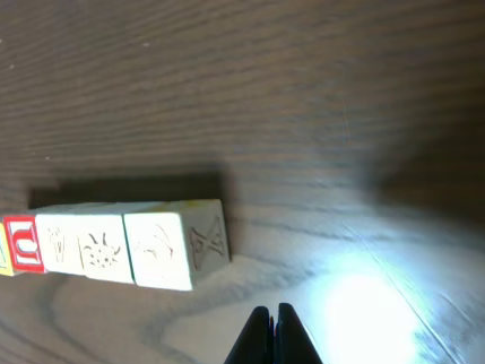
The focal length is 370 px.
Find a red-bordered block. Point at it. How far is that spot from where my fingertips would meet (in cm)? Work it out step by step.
Where the fingertips would meet: at (266, 336), depth ~ 9.5 cm
Red-bordered block: at (23, 237), depth ~ 18.4 cm
Ahead = object depth - fingertip depth = 18.4 - 9.5 = 8.9 cm
Right of the fingertips ~ -12.3 cm
Down from the fingertips ~ -1.7 cm
Distance = sqrt(ahead**2 + right**2 + down**2) = sqrt(8.9**2 + (-12.3)**2 + (-1.7)**2) = 15.3 cm
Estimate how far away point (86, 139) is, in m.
0.195
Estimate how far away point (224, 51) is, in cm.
14.8
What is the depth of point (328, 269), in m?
0.145
